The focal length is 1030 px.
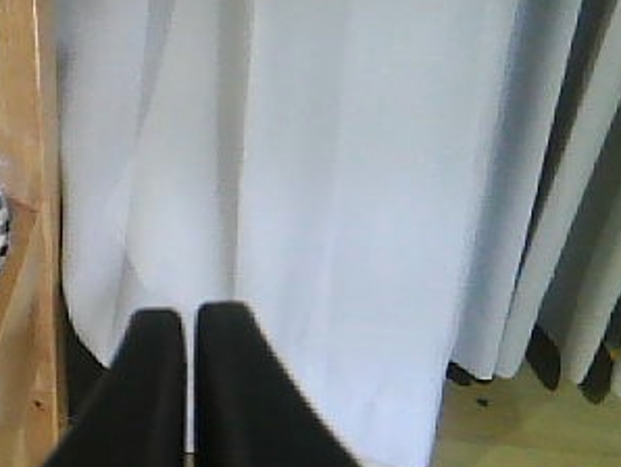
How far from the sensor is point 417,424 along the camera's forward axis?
3.854 ft

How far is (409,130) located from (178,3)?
248mm

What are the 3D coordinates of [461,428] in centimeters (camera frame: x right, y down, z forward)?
(18.4, 24.0, 136.1)

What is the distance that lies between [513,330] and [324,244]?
37.5 centimetres

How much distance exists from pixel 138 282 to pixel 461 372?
557 millimetres

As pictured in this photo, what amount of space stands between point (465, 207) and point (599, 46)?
0.703ft

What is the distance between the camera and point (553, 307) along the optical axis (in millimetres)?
1382

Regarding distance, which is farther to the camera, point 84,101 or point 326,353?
point 326,353

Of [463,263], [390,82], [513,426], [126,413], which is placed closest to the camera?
[126,413]

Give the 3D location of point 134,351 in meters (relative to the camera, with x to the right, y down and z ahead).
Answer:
(-0.018, 0.012, 0.104)

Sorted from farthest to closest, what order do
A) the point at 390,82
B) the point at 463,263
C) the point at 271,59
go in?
the point at 463,263 → the point at 390,82 → the point at 271,59

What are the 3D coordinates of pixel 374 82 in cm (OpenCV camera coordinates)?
(5.9, -13.9, 95.7)

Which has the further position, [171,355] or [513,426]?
[513,426]

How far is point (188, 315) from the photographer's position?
1028 mm

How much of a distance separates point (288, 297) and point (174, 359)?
95.2 centimetres

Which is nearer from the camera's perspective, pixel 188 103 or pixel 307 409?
pixel 307 409

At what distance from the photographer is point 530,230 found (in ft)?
4.06

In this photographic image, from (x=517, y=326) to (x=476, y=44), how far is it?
48.4 cm

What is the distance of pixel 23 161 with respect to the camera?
902 millimetres

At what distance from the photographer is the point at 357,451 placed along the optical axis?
1195mm

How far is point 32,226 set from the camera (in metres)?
0.93

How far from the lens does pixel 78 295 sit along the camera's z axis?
3.407 ft

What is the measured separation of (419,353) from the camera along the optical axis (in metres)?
1.12
